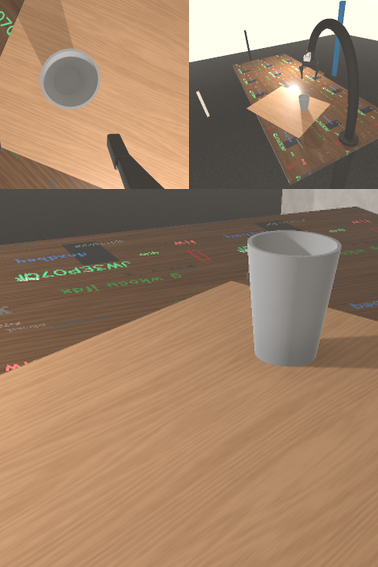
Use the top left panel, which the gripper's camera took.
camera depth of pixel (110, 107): 332 millimeters
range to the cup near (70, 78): 314 millimeters
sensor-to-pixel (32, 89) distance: 307 millimeters
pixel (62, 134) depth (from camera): 318 millimeters
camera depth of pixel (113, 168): 336 millimeters
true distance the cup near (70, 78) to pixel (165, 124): 180 millimeters
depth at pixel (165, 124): 350 millimeters
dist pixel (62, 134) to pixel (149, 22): 237 millimeters
